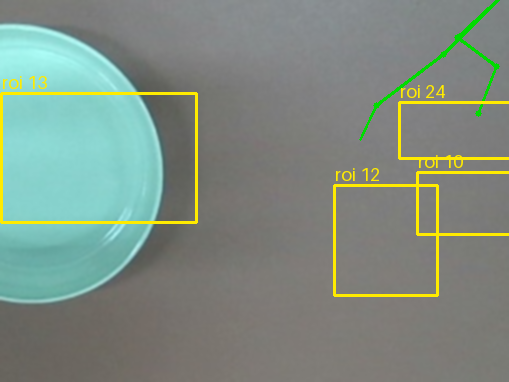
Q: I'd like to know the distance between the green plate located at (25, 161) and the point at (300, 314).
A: around 9.4 inches
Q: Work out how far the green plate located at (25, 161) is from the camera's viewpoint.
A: around 17.5 inches
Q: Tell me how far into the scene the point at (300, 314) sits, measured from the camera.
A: around 19.5 inches
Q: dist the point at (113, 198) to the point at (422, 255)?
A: around 9.3 inches
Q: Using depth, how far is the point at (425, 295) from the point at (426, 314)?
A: around 0.7 inches
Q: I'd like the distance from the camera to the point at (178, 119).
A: around 17.7 inches
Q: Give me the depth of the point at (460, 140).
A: around 18.6 inches
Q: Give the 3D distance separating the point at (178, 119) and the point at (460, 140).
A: around 8.0 inches
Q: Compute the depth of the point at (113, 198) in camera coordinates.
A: around 18.0 inches
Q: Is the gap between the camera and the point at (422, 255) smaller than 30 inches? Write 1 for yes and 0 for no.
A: 1
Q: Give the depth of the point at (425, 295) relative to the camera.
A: around 19.7 inches
